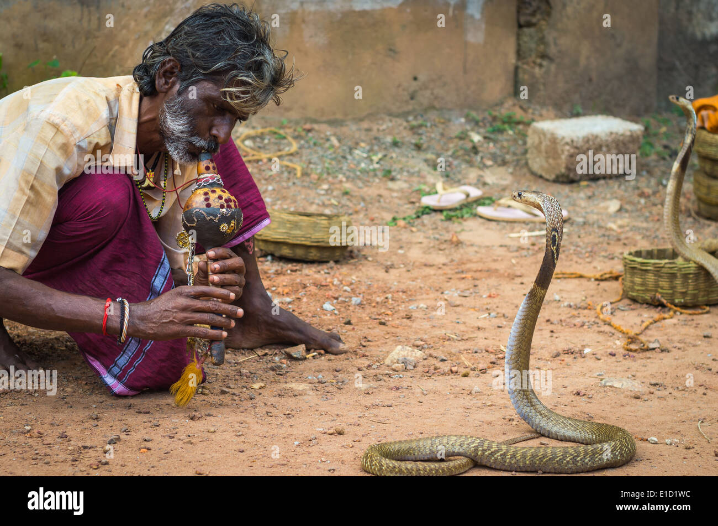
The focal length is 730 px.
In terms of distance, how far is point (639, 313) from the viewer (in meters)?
4.50

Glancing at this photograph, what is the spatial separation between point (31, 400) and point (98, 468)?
774 millimetres

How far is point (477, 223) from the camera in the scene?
665 centimetres

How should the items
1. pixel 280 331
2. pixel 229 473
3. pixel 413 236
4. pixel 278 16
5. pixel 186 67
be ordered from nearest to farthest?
1. pixel 229 473
2. pixel 186 67
3. pixel 280 331
4. pixel 413 236
5. pixel 278 16

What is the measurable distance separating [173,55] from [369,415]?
1.66 metres

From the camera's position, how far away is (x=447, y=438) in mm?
2588

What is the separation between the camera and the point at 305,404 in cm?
313

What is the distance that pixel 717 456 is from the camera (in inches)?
103

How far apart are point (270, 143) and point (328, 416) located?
16.4 feet

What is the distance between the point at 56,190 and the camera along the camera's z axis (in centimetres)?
269

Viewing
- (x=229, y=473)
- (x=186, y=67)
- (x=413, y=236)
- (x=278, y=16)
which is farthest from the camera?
(x=278, y=16)

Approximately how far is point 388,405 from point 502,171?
5258 mm

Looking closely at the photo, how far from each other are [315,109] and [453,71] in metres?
1.81

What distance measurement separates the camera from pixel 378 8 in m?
7.97

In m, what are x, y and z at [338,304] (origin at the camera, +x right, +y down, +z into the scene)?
(-0.13, 0.26, 4.61)

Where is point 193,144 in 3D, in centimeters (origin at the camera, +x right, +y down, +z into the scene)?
(-66, -48, 292)

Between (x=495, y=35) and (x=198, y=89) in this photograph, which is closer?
(x=198, y=89)

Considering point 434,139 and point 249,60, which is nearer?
point 249,60

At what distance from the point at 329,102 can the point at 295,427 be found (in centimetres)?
571

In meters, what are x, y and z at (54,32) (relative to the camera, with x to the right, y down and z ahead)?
(-2.91, -2.20, 6.93)

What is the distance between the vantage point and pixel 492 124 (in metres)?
8.70

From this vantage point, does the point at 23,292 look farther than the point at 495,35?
No

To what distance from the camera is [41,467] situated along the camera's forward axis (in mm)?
2434
